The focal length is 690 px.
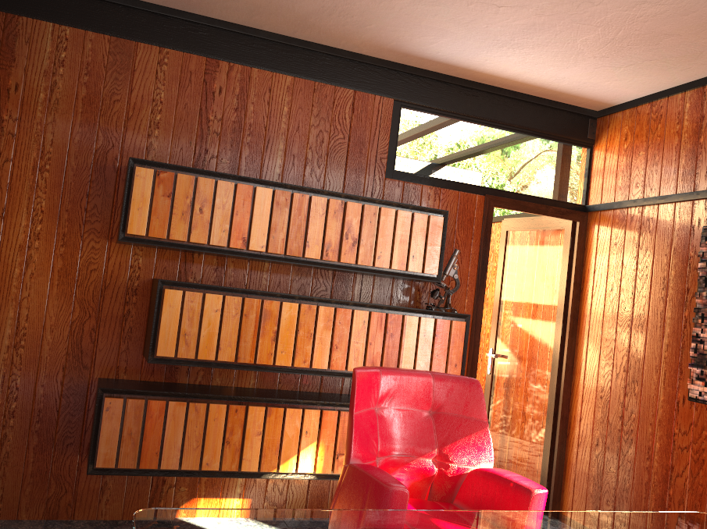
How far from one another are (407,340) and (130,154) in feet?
5.55

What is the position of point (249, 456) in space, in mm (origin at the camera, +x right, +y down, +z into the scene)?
(-498, 922, 3321)

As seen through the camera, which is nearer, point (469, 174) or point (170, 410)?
point (170, 410)

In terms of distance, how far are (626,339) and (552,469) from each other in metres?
1.00

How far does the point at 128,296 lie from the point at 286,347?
830 millimetres

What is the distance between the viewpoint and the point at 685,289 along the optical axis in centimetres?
361

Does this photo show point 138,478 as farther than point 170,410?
Yes

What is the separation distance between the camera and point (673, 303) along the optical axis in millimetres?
3670

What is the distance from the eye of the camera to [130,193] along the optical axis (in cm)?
317

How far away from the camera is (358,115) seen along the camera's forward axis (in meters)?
3.87

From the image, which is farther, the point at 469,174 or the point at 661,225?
the point at 469,174

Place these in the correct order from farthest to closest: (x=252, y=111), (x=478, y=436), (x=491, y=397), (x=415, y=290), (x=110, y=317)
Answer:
(x=491, y=397), (x=415, y=290), (x=252, y=111), (x=110, y=317), (x=478, y=436)

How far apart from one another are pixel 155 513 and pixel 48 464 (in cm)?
189

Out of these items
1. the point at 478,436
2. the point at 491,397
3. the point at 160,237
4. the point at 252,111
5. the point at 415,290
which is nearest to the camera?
the point at 478,436

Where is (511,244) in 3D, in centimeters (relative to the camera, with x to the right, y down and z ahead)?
(111, -14, 490)

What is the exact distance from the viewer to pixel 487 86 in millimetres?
4128

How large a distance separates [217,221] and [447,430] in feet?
4.68

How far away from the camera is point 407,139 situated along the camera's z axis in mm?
3997

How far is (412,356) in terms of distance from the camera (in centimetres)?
362

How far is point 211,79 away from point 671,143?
8.24ft

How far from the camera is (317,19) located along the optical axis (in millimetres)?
3431

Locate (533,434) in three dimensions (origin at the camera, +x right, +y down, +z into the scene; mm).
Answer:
(1167, 1104, 4507)

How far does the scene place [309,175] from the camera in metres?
3.77
